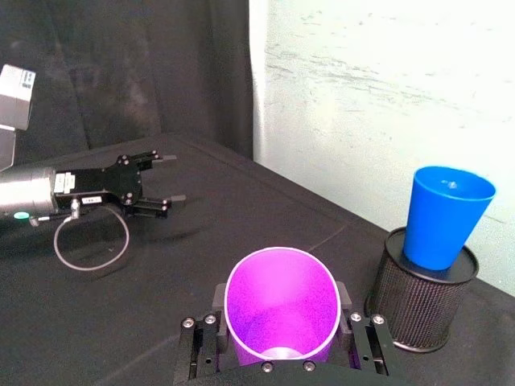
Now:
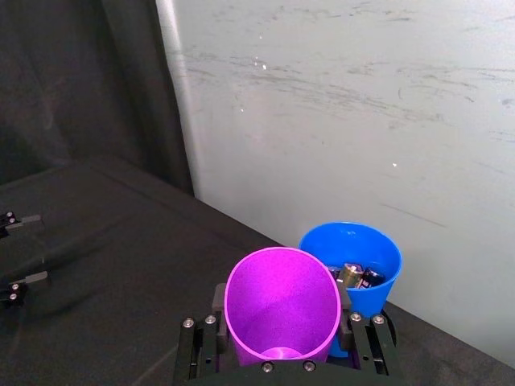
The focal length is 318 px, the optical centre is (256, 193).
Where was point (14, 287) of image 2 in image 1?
[164, 202]
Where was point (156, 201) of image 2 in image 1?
[241, 171]
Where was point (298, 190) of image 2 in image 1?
[359, 182]
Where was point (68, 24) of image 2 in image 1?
[180, 17]
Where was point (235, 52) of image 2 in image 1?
[316, 52]
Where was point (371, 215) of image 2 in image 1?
hidden
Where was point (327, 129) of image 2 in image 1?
[398, 125]
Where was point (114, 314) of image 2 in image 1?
[220, 245]
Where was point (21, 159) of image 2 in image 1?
[125, 127]
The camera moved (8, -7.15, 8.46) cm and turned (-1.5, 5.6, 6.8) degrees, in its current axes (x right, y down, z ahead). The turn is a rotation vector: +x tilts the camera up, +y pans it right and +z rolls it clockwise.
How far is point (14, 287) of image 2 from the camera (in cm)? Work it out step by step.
Same point in image 1: (164, 202)
Lens distortion: small
With the camera's turn undone = (164, 202) rotated by (1.5, -5.6, -6.8) degrees = (131, 207)
Parallax in x = 131 - 14 = 117 px
Pixels from centre = 131 - 256 = -125 px
Depth = (focal length * move right - pixels from centre * move ahead) / parallax = (318 * 8 - (-125) * 8.46) / 117 = (2544 - (-1057.5)) / 117 = 3601.5 / 117 = 30.8 cm
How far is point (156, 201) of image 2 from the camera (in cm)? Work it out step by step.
Same point in image 1: (241, 171)
Lens distortion: small
With the camera's turn undone = (241, 171) rotated by (1.5, -5.6, -6.8) degrees = (207, 166)
Parallax in x = 207 - 156 = 51 px
Pixels from centre = 207 - 256 = -49 px
Depth = (focal length * move right - pixels from centre * move ahead) / parallax = (318 * 8 - (-49) * 8.46) / 51 = (2544 - (-414.54)) / 51 = 2958.54 / 51 = 58.0 cm
